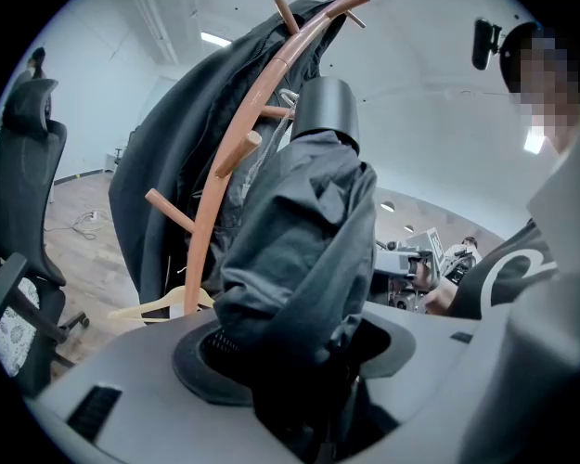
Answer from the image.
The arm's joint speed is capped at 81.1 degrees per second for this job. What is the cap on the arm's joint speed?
The joint speed is capped at 81.1 degrees per second.
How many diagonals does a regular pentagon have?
A regular pentagon has five diagonals.
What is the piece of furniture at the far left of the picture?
A black office chair
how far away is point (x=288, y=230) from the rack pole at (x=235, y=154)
5.1 in
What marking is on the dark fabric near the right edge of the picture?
It has a large, curving white line on it, like part of a letter or logo.
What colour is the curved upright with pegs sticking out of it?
Orange-brown
